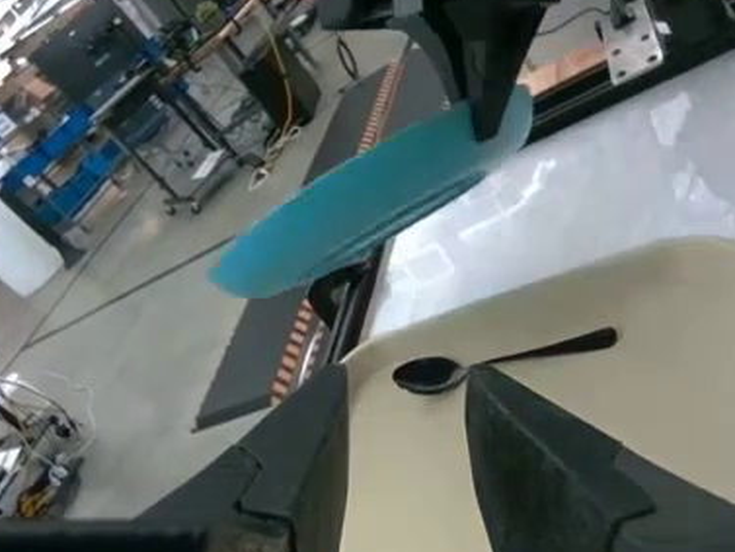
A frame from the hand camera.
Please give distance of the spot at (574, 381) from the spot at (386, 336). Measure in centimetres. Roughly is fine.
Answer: The spot at (386, 336) lies at a distance from the spot at (574, 381) of about 18 cm.
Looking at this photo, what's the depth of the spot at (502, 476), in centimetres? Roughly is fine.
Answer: From the lens, the spot at (502, 476) is about 9 cm away.
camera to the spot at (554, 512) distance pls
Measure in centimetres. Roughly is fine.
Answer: Measured from the camera, the spot at (554, 512) is 7 cm away.
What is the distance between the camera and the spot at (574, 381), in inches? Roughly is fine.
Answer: Along the camera's viewing axis, the spot at (574, 381) is 17 in out.
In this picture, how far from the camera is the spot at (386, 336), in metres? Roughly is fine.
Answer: Relative to the camera, the spot at (386, 336) sits at a depth of 0.55 m.
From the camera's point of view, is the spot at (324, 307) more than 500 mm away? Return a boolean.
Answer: true
